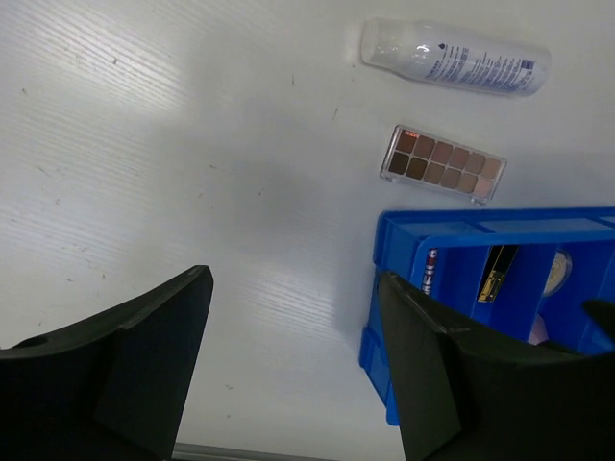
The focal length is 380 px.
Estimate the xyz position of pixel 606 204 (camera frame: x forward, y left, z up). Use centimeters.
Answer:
(44.8, -35.9, 3.6)

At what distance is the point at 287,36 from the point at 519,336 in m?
0.381

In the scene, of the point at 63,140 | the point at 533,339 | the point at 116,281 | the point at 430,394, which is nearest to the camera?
the point at 430,394

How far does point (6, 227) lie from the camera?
0.288 meters

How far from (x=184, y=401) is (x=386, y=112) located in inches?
11.50

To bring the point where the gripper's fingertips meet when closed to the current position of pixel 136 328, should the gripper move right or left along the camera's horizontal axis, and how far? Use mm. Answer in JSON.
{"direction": "left", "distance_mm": 33}

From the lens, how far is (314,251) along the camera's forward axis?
1.203 ft

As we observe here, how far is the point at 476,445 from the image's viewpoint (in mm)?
69

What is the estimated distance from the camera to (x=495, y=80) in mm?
313

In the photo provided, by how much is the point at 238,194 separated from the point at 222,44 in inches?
4.64

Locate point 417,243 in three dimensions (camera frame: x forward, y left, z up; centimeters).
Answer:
(30.0, -8.8, -0.7)

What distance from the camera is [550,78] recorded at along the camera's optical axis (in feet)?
1.209

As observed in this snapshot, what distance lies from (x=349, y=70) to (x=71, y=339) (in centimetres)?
29.9

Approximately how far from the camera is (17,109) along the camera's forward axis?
0.264m

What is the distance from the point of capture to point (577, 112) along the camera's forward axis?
39.1 centimetres

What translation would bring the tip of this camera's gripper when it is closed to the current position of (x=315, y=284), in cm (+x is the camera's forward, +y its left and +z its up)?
(23.1, -1.4, -3.4)

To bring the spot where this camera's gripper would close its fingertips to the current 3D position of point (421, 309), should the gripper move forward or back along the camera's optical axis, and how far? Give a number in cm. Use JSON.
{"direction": "back", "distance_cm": 5.0}

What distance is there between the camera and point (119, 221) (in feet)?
1.014

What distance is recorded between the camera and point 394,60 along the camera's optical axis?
29.2 cm

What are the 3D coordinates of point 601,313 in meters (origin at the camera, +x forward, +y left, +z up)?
(0.251, -0.198, -0.054)

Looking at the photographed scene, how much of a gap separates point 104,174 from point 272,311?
0.195m

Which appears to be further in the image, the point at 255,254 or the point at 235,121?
the point at 255,254

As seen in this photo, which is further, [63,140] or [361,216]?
[361,216]

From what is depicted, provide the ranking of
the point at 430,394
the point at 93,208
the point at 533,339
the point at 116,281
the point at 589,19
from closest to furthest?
the point at 430,394
the point at 93,208
the point at 116,281
the point at 589,19
the point at 533,339

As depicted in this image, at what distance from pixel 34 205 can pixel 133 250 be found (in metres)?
0.079

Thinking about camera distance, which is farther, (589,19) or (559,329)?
(559,329)

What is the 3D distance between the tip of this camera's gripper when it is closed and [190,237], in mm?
205
